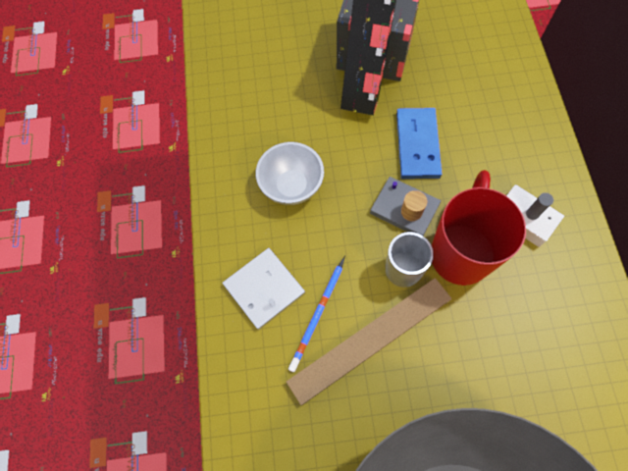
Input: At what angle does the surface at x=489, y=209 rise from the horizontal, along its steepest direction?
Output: 87 deg
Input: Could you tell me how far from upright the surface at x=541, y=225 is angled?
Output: 89 deg
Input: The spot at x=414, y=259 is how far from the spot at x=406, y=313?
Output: 6.6 cm
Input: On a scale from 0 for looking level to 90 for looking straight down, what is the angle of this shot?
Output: 69 deg
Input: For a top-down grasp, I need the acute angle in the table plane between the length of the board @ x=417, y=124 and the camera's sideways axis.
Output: 90 deg
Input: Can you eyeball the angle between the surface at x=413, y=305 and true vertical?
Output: 90 deg
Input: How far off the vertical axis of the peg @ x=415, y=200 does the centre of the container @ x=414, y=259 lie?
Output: 7.2 cm
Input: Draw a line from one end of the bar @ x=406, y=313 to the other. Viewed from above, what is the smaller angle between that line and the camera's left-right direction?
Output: 34 deg
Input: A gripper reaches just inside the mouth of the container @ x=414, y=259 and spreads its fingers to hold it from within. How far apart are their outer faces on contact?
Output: 4.3 cm
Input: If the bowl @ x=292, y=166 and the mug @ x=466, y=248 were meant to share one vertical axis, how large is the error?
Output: 22.6 cm
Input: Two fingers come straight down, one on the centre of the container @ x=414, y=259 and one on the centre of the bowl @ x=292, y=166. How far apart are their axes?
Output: 17.7 cm
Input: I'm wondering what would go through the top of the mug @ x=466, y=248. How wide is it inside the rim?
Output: 8.1 cm
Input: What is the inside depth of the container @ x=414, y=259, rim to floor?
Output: 5.6 cm
